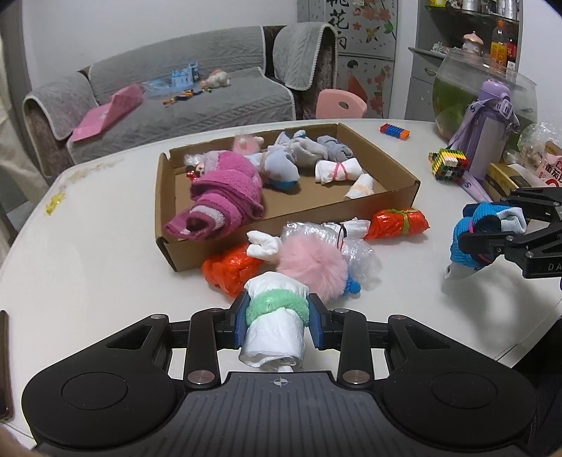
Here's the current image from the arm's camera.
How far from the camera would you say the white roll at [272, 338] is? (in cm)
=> 11.4
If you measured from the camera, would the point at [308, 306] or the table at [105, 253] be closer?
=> point at [308, 306]
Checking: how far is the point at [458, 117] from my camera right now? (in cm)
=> 46.7
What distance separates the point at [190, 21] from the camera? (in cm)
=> 119.1
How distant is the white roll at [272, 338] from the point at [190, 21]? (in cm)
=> 190.0
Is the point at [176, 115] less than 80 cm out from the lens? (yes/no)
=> No
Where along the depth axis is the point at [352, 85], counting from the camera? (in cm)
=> 132.1
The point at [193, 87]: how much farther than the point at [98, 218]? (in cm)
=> 89.5
